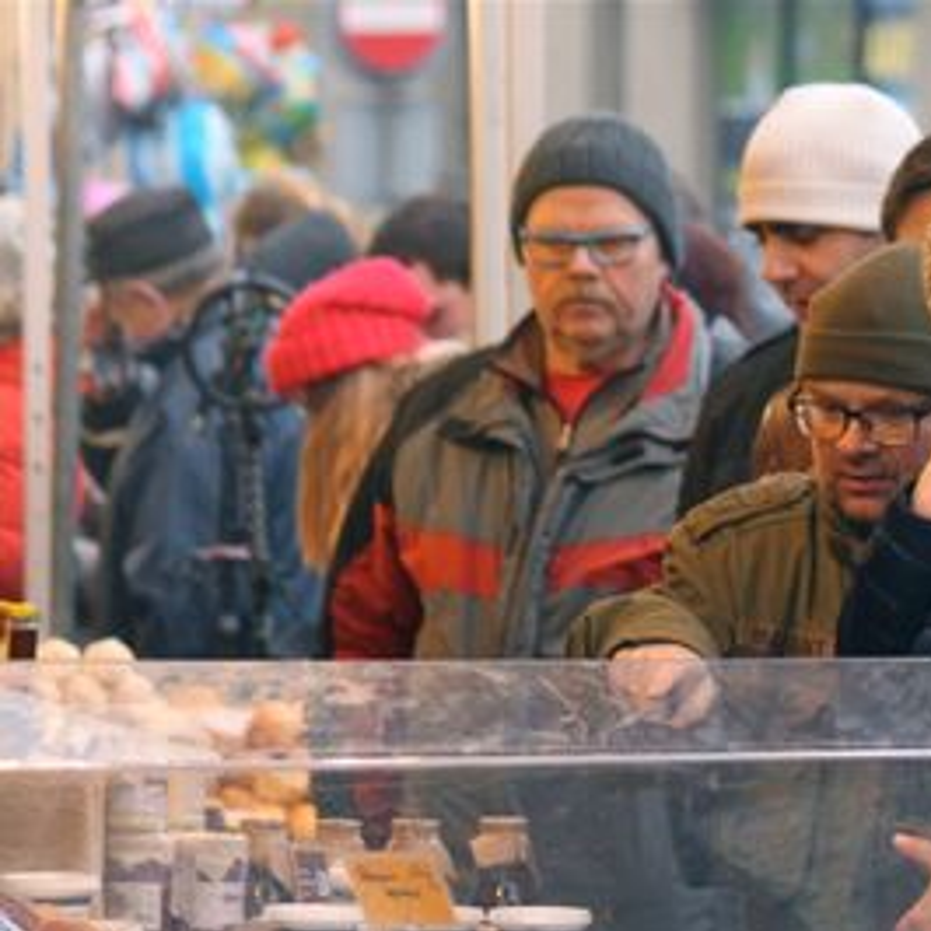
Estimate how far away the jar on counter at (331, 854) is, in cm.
723.4
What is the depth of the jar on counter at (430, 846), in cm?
725.6
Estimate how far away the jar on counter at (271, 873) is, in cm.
724.1
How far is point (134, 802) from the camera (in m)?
7.163
